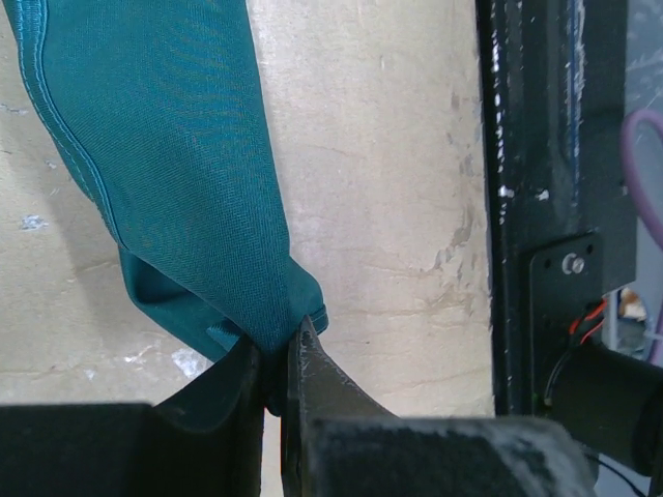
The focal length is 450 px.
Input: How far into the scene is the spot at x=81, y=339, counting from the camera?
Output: That's 17.1 cm.
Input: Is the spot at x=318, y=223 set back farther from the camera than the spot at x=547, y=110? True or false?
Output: False
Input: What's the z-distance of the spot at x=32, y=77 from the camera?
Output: Looks like 13.5 cm.
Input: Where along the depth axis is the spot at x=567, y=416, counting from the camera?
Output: Its depth is about 27.2 cm.
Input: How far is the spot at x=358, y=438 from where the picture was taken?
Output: Depth: 3.3 cm.
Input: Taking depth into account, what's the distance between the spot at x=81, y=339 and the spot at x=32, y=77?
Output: Looks like 9.7 cm.
